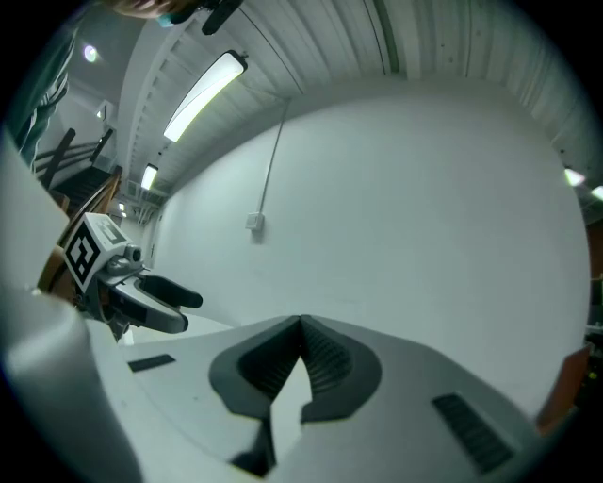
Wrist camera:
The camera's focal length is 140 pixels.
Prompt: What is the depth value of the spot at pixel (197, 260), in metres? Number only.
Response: 1.049

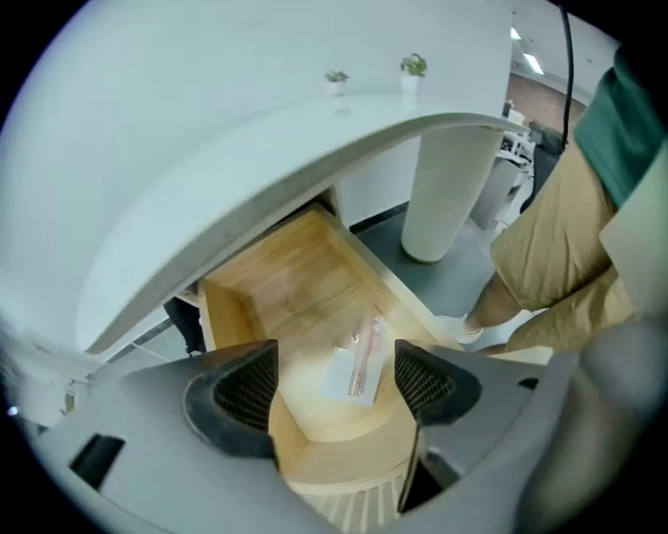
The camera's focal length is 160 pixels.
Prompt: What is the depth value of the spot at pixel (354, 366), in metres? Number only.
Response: 0.203

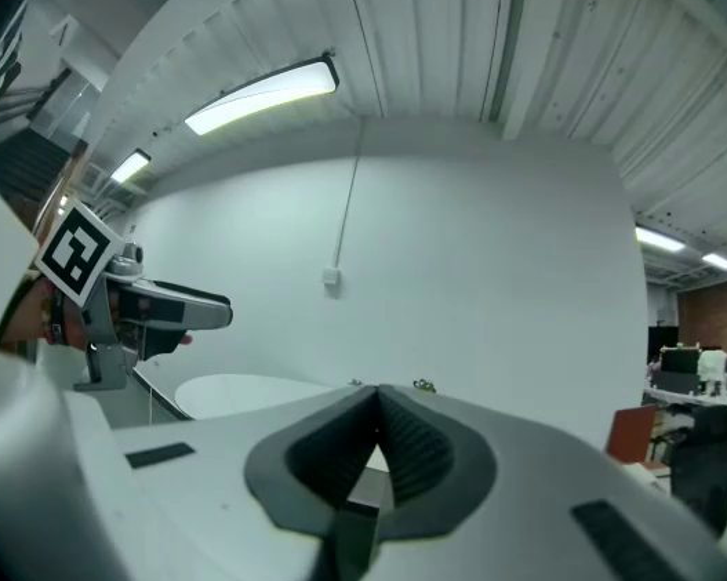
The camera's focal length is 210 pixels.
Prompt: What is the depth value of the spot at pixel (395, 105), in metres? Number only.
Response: 1.177

